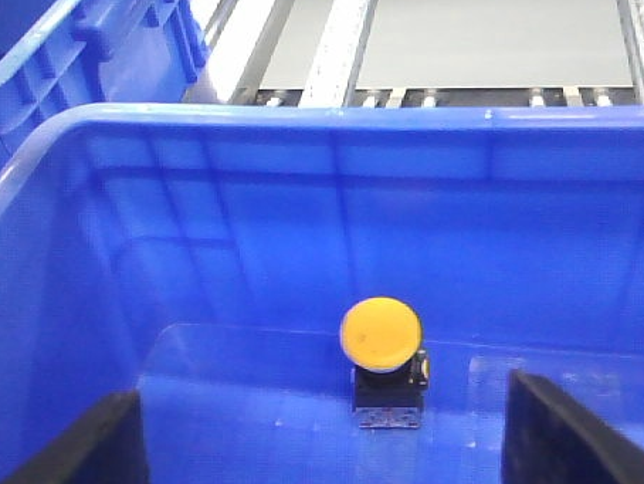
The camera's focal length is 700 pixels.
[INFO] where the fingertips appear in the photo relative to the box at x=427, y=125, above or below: Below.
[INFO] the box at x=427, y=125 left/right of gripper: Right.
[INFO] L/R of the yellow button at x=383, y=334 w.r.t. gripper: Right.
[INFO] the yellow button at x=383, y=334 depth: 0.33 m.
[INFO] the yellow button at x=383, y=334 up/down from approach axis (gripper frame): 0.08 m down.
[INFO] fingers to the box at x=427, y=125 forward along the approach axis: 0.20 m.
